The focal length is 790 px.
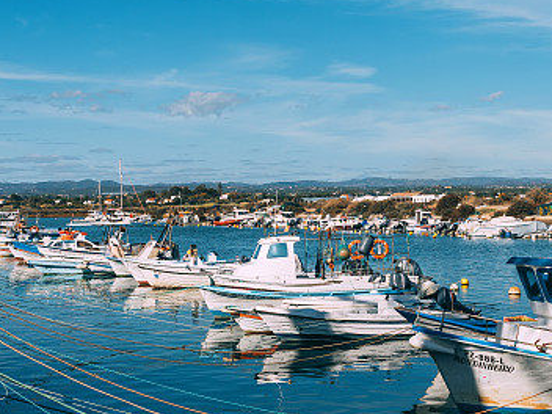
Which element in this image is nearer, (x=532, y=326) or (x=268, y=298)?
(x=532, y=326)

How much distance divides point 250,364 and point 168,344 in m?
5.15

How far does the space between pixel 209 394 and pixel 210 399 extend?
2.63 feet

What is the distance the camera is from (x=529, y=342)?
17.6 m

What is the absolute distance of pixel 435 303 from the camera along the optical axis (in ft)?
92.0

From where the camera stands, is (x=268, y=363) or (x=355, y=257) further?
(x=355, y=257)

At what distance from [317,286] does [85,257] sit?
94.5ft

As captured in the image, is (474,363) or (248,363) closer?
(474,363)

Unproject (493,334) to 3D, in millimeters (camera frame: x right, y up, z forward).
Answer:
(5154, -3042, 18156)

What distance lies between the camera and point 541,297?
18.7 meters

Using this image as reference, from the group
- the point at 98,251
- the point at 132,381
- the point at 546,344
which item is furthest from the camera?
the point at 98,251

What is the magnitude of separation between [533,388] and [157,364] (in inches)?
498

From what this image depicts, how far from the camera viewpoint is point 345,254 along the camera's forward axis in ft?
124

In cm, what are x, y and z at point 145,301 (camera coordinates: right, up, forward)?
(-720, -532, 4438)

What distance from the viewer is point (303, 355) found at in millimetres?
28050

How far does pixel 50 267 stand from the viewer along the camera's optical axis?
5835 centimetres

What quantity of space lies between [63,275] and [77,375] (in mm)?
35772

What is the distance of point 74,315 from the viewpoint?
38.3m

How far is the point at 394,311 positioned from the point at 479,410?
37.3 ft

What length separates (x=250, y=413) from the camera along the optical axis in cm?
1951

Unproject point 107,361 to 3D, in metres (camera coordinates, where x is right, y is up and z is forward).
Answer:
(-5.36, -4.98, 25.65)

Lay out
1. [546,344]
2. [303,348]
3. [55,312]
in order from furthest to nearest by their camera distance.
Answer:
[55,312]
[303,348]
[546,344]

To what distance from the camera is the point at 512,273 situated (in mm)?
57807
